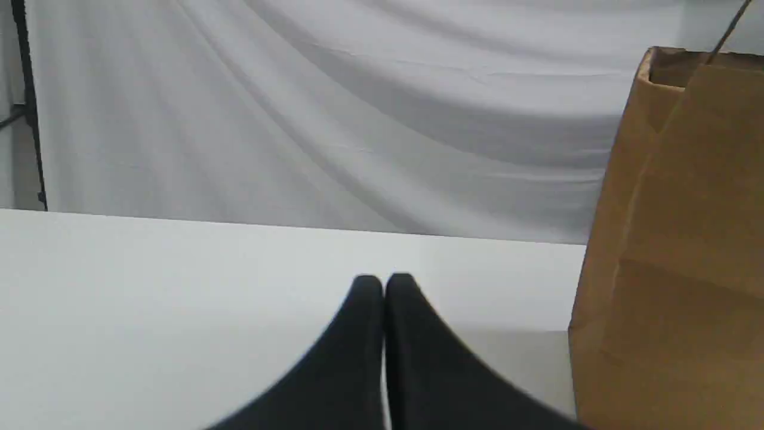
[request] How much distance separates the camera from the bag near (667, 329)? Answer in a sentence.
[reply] The bag lies at roughly 0.342 meters from the camera.
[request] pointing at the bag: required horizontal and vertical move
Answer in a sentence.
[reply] Relative to where the gripper currently aims, the bag lies 0.184 meters to the right and 0.134 meters down.
